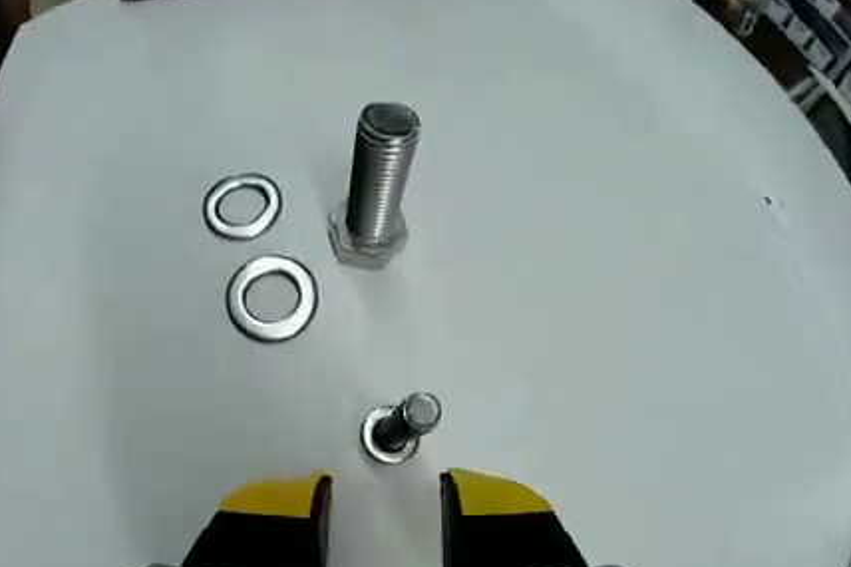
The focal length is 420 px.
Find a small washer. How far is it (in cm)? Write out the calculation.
Location: (283, 331)
Endpoints: (227, 298), (317, 298)
Span in the image = 317 - 227 = 90 px
Physical span ≈ 3.6 cm
Depth = focal length × physical span / span in the image = 420 × 3.6 / 90 = 16.8 cm
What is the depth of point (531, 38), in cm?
28.1
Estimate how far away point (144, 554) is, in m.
0.114
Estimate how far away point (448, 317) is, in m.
0.168
